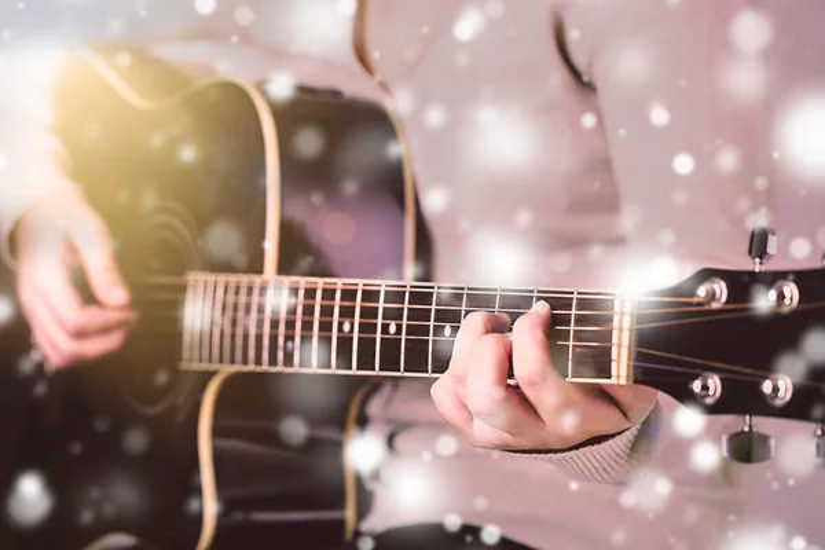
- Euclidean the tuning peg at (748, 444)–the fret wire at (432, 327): 171 millimetres
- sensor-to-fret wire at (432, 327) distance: 633 millimetres
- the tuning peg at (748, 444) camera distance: 543 millimetres
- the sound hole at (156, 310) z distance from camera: 758 millimetres
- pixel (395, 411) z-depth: 763 millimetres
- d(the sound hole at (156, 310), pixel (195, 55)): 223 millimetres
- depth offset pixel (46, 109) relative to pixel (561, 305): 239 millimetres
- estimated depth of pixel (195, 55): 890 millimetres
